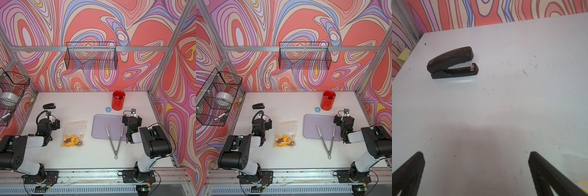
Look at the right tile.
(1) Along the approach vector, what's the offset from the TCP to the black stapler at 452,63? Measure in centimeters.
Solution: That'd be 15.3 centimeters.
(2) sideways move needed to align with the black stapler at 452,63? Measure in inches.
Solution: Roughly 1.7 inches left.
